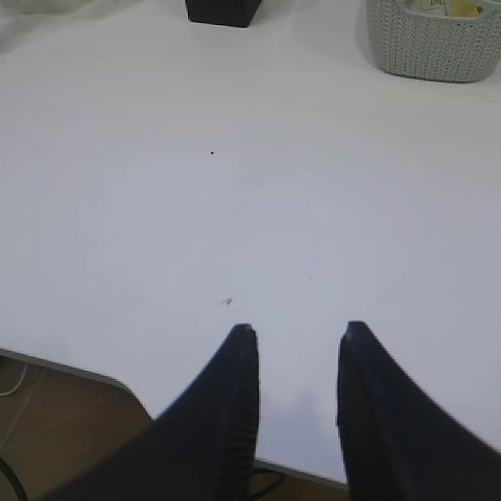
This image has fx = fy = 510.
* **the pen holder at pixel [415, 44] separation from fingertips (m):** 0.434
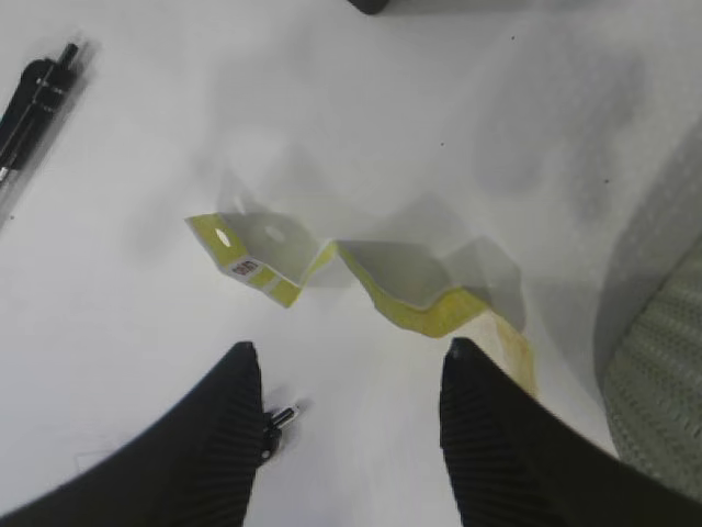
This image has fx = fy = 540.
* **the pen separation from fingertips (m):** 0.155
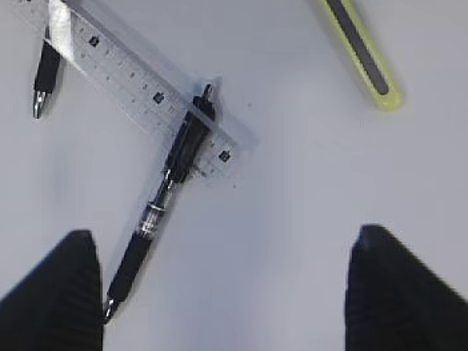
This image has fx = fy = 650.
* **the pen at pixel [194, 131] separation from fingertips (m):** 0.243
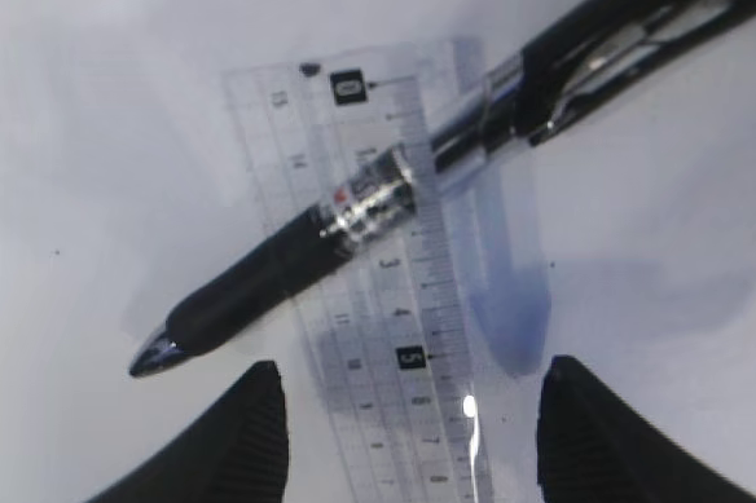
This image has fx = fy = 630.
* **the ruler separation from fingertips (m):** 0.012
